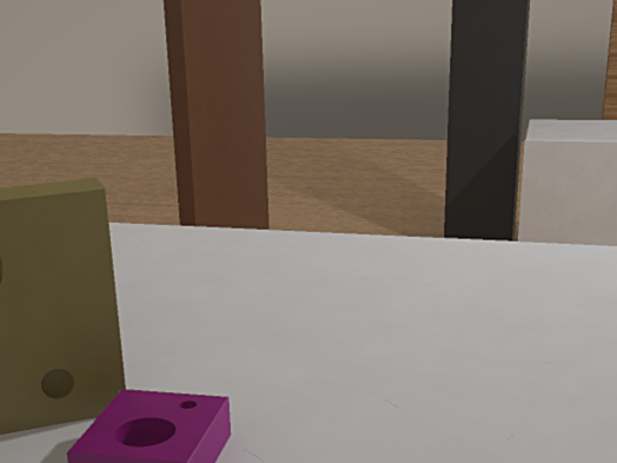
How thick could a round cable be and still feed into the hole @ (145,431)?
~0.036 m
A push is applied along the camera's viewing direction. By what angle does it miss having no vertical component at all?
~16°
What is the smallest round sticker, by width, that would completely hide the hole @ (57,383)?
~0.021 m
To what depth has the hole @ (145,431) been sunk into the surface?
~0.016 m
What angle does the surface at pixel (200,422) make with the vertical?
~90°
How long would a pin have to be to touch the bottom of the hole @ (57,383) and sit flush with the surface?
~0.009 m
